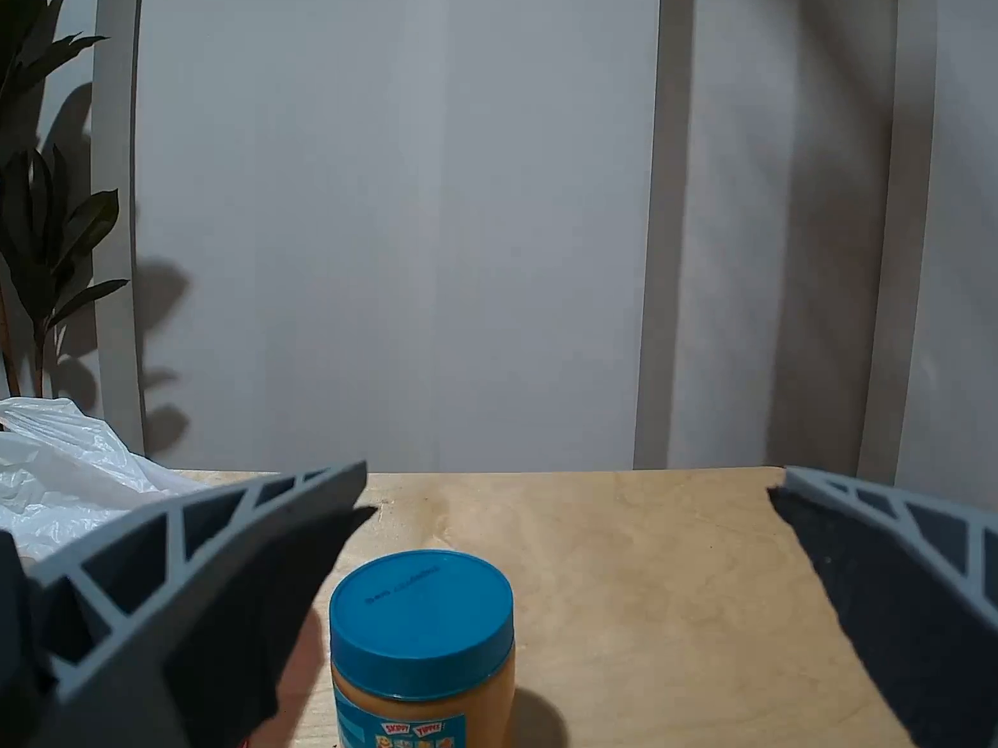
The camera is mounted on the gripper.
the blue lid width across (m) ... 0.070
